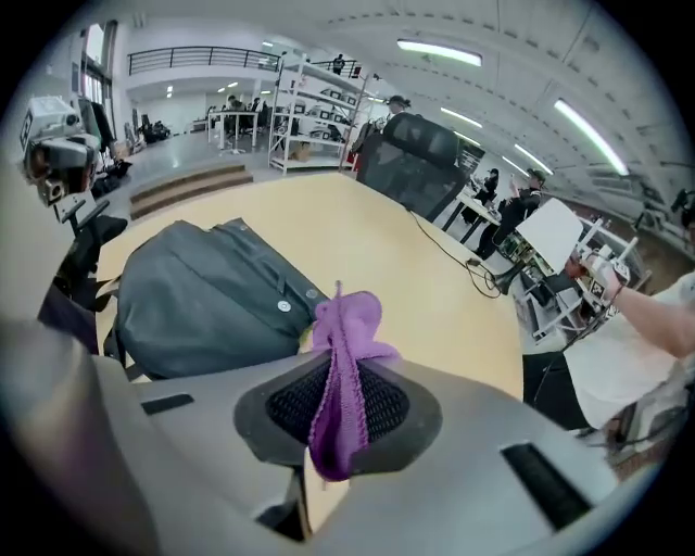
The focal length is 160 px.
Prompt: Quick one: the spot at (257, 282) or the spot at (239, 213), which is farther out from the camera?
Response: the spot at (239, 213)

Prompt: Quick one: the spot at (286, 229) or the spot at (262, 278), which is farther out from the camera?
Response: the spot at (286, 229)

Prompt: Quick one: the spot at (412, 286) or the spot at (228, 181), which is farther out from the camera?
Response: the spot at (228, 181)

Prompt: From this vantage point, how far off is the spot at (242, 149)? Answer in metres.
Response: roughly 2.670 meters

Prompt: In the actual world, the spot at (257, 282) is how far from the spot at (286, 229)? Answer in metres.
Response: roughly 0.194 meters

